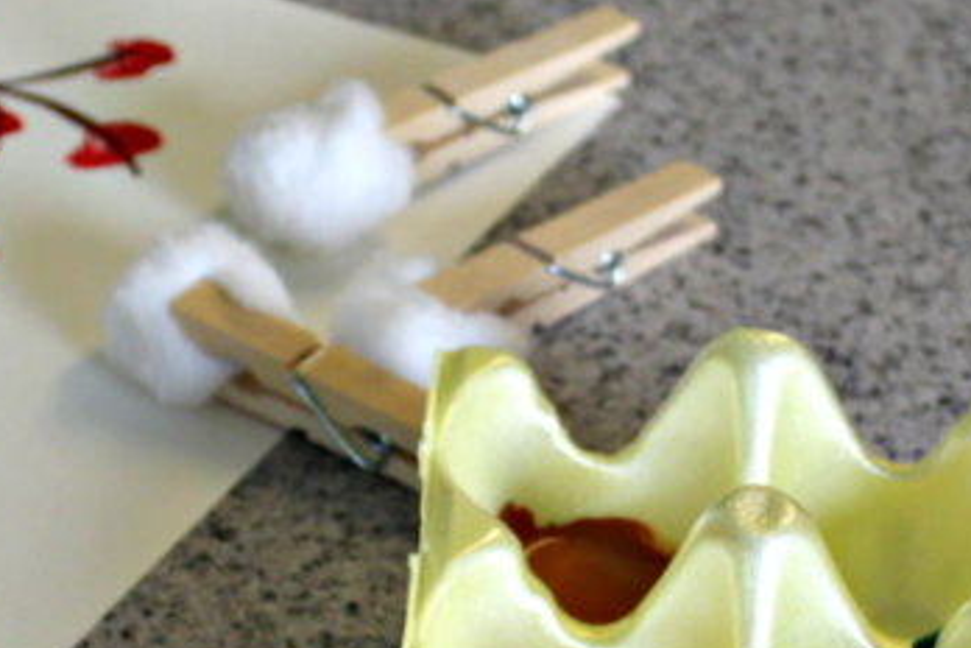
the cotton ball at <316, 171> depth (from camera)	57cm.
the point at <919, 216> depth (from camera)	59cm.
the point at <277, 23> depth (from camera)	64cm.
the point at <481, 420> depth (from camera)	49cm.
the point at <62, 442> depth (from camera)	55cm.
spatial distance the cotton ball at <316, 171> to the point at <62, 442>	7cm.
3D dist the point at <481, 420> to the point at <277, 23>	18cm.
